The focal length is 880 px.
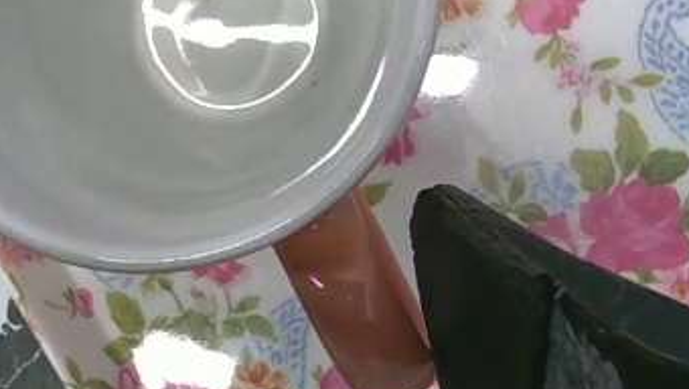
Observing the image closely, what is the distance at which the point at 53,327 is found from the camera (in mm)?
216

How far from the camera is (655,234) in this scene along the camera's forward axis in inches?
8.79

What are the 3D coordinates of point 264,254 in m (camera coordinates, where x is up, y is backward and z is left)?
(-0.015, -0.223, 0.021)

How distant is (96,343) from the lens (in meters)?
0.22

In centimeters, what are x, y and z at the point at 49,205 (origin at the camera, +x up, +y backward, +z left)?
(-0.2, -12.0, 4.1)

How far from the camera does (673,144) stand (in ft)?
0.72

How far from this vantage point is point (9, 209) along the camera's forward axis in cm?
11.6

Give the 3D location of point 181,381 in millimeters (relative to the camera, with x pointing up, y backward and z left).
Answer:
(-48, -228, 42)

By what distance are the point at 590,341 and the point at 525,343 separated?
17 mm

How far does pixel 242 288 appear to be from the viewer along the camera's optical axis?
224mm

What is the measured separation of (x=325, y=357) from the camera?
227mm

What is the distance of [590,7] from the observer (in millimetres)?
217

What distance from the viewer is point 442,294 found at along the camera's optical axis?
13.8 centimetres

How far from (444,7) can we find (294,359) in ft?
0.31

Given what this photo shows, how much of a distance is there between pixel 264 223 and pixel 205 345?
0.397ft
